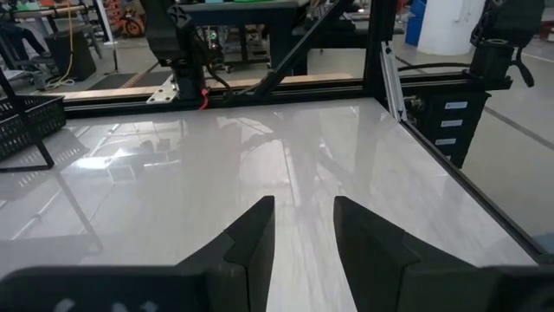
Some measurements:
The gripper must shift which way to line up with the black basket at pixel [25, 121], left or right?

Left

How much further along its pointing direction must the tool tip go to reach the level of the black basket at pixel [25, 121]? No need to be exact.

0.26 m

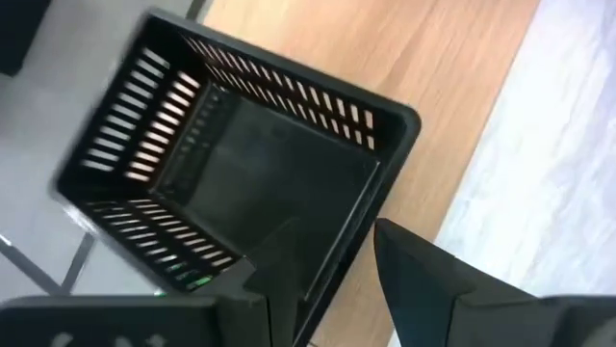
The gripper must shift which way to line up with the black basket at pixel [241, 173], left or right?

Left

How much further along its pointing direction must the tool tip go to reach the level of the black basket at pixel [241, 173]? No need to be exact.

0.24 m

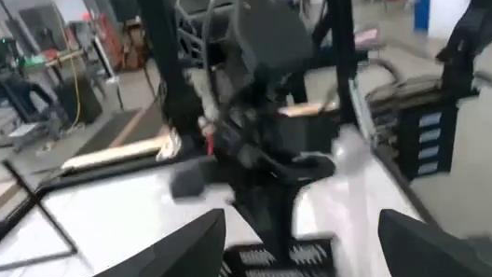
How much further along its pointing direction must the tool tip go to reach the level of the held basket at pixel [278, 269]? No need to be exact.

0.15 m

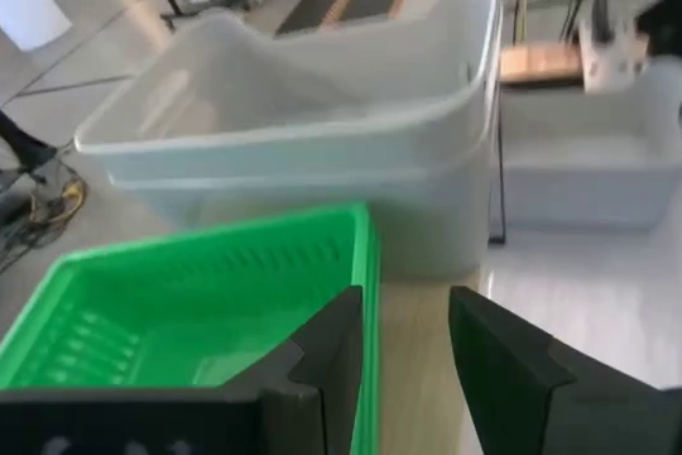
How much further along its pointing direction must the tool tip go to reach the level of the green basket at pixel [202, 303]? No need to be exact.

0.10 m

